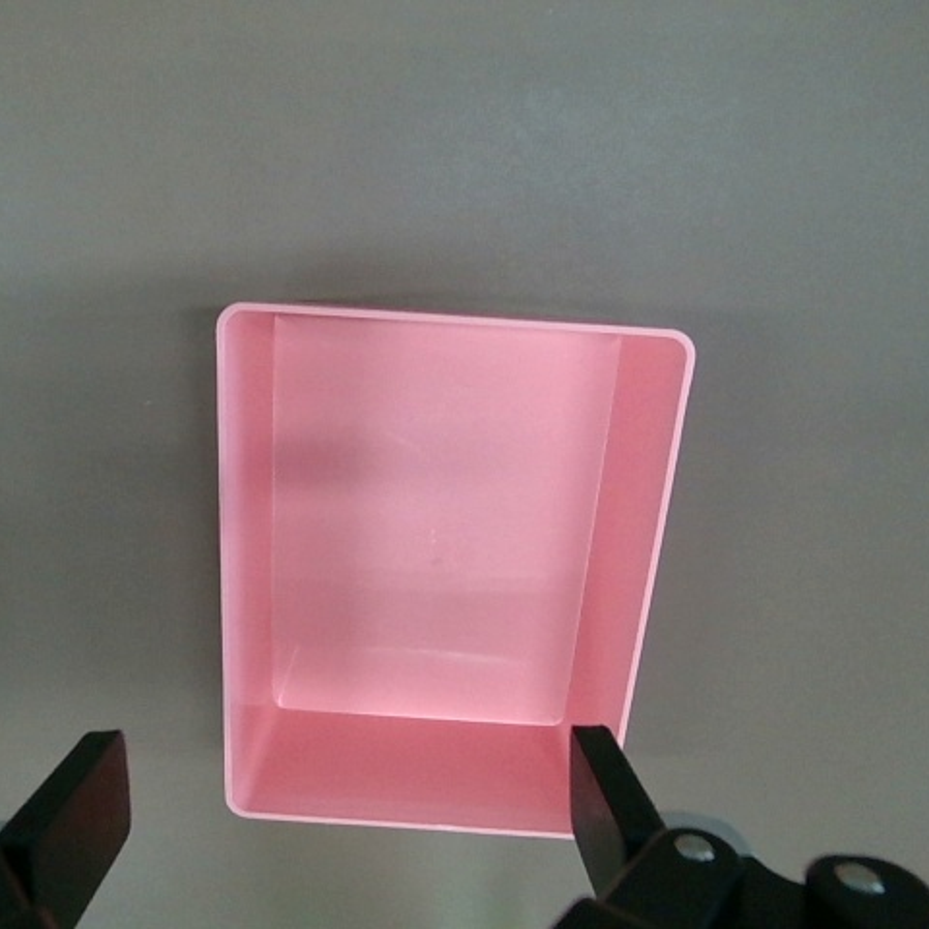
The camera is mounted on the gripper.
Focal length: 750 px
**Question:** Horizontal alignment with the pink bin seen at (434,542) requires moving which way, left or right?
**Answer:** Right.

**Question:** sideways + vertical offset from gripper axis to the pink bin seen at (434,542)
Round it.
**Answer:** 0.04m to the right / 0.03m down.

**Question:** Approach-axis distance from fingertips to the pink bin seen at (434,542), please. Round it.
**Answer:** 0.35m.

